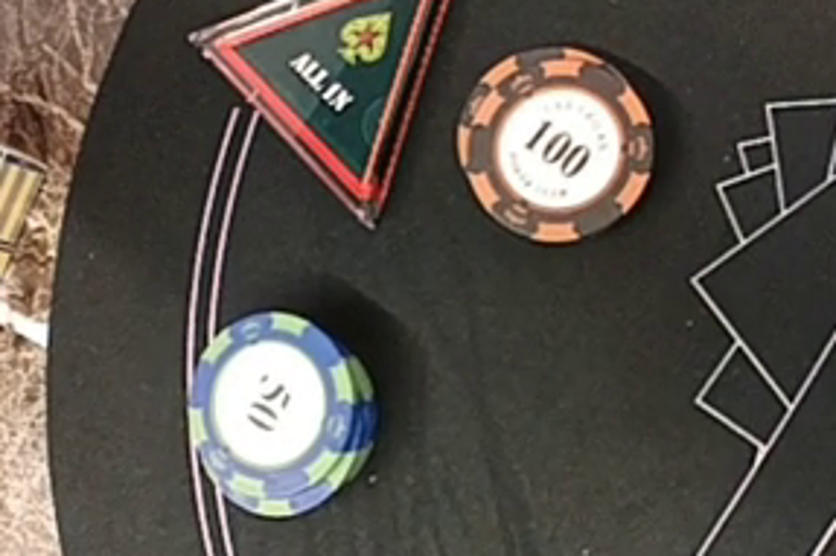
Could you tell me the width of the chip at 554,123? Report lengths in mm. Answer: 40 millimetres
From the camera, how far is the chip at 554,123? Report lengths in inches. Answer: 8 inches
